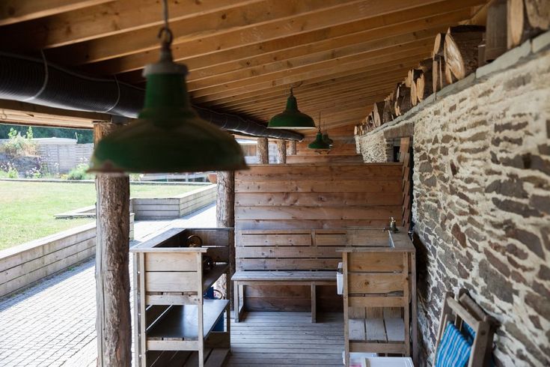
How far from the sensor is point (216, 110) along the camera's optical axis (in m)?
7.41

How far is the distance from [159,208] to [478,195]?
50.5 feet

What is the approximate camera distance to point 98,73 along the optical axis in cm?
410

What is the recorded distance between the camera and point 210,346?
684cm

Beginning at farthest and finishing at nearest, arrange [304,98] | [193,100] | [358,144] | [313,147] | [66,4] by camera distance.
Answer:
1. [358,144]
2. [313,147]
3. [304,98]
4. [193,100]
5. [66,4]

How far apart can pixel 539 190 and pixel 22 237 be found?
12.7 metres

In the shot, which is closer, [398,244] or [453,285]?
[453,285]

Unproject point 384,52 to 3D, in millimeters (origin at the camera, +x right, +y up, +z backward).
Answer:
(1255, 1500, -5652)

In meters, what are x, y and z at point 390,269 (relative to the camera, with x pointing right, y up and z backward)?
(1.22, -0.90, -5.18)

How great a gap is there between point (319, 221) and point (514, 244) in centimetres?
503

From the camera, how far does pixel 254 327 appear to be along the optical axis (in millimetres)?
7688

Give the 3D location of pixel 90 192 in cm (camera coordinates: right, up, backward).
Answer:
(-803, -38, -2147)

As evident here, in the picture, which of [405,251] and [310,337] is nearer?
[405,251]

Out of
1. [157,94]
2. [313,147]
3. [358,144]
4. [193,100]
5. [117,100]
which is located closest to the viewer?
[157,94]

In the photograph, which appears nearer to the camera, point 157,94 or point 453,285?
point 157,94

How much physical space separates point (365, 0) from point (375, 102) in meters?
7.69

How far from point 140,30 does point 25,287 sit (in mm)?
8211

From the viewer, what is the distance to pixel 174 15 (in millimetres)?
3129

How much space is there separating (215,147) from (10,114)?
4.27m

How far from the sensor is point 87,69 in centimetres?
401

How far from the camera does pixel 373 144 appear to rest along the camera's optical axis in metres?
12.5

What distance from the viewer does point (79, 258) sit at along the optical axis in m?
12.3

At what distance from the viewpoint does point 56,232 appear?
1303 cm
